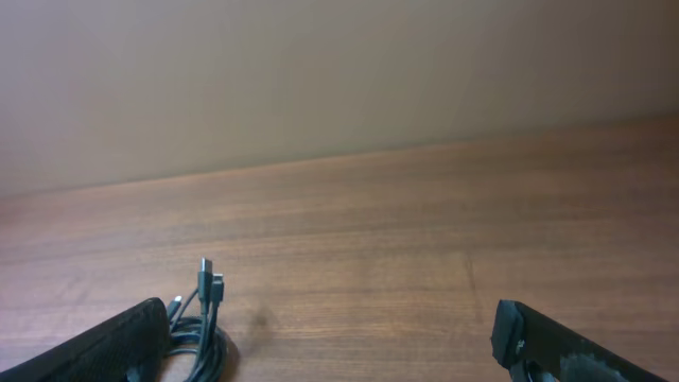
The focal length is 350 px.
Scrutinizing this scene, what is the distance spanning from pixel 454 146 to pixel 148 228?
508 millimetres

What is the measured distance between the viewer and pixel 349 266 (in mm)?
369

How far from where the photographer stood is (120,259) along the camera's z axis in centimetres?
46.0

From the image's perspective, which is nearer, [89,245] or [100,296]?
[100,296]

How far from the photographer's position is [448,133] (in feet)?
1.97

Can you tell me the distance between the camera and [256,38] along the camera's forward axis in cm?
54.7

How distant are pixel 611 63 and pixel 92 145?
3.023ft

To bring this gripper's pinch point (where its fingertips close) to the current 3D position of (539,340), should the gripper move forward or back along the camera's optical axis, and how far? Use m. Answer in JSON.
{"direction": "back", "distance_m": 0.018}

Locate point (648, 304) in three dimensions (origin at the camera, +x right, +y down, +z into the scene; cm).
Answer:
(24.7, 9.0, 27.0)

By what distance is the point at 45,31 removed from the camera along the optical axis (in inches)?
22.39

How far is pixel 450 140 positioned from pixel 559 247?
1.003 ft

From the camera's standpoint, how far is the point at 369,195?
49.0cm

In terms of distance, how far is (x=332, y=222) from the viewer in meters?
0.45

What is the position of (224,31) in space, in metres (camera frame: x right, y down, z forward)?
(-0.178, -0.253, 0.546)

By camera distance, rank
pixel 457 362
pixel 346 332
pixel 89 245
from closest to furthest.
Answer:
pixel 457 362 → pixel 346 332 → pixel 89 245

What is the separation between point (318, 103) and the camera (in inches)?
23.36

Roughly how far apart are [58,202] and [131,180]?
138 millimetres

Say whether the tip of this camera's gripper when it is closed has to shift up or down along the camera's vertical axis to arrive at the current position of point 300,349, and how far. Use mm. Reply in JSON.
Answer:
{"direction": "down", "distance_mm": 100}

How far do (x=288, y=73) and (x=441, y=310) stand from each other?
0.44 m

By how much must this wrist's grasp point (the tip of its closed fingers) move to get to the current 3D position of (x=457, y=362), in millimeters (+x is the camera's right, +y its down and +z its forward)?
(92, 95, 162)

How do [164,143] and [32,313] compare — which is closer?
[32,313]

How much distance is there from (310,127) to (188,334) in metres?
0.40

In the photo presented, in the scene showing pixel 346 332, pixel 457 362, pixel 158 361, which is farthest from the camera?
pixel 346 332

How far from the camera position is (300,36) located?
54.0 centimetres

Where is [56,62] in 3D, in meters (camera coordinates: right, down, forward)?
(-0.487, -0.223, 0.594)

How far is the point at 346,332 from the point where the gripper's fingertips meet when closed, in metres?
0.22

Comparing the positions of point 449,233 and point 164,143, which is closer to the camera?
point 449,233
